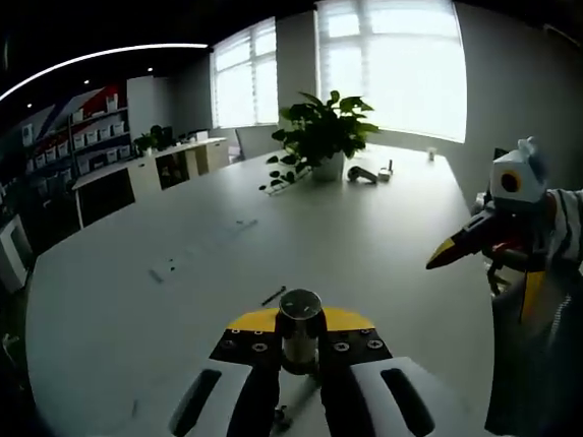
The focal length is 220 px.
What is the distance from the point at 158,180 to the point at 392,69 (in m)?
3.150

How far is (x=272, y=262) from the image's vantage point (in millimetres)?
407

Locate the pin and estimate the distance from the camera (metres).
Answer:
[300, 312], 0.097 metres

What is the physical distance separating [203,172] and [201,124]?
169.7 centimetres

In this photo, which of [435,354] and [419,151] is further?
[419,151]

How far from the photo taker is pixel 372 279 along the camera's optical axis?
1.141ft

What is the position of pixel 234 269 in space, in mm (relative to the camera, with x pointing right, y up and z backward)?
(-108, -97, -390)

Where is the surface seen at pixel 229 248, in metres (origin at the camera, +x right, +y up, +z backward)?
(-0.135, -0.066, -0.453)

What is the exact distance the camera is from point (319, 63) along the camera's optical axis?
217.5cm

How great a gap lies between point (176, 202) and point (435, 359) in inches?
33.47

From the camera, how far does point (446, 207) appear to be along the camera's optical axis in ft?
1.911

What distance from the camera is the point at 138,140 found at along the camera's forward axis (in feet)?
7.900

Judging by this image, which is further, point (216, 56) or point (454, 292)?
point (216, 56)

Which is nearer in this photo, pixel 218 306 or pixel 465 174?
pixel 218 306

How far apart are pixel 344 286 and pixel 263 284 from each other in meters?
0.138

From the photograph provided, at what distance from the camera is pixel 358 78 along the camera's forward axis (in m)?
2.031

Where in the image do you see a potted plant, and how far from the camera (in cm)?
(319, 134), 73.1 cm

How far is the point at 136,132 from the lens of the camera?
3.724 meters

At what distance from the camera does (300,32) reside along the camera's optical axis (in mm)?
2024
